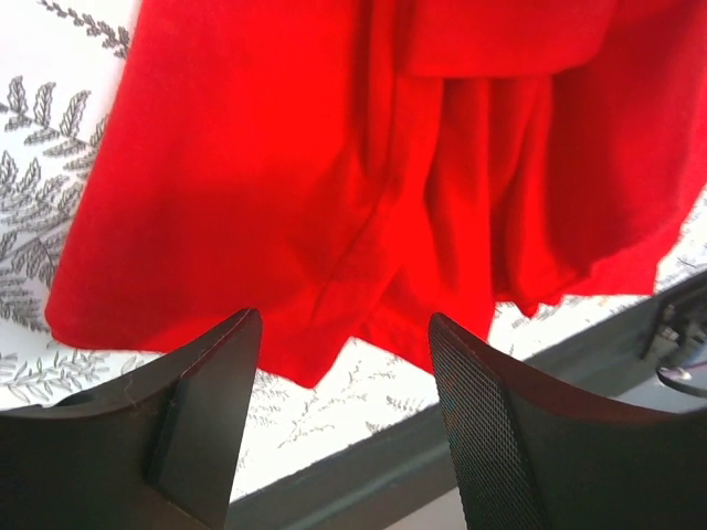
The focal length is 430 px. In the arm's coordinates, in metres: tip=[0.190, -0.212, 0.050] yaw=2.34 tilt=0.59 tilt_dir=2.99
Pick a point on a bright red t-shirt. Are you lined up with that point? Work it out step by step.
Bright red t-shirt: at (347, 168)
Where the gripper would land: (305, 279)
Gap right in the picture: about 0.016 m
Gap up in the picture: about 0.044 m
Picture right, in the arm's axes = (cos(yaw), sin(yaw)) = (cos(2.34), sin(2.34)) = (-0.696, 0.718)
Picture up, in the arm's axes = (-sin(yaw), cos(yaw)) = (-0.718, -0.696)
Move = gap right * picture right + gap up * picture up = 0.016 * (-0.696, 0.718) + 0.044 * (-0.718, -0.696) = (-0.043, -0.019) m
Target = tip + move = (0.190, -0.212) + (-0.043, -0.019) = (0.147, -0.231) m
Distance to move = sqrt((-0.043)^2 + (-0.019)^2) = 0.047 m
Lined up (within 0.02 m)? 0.047 >= 0.02, so no
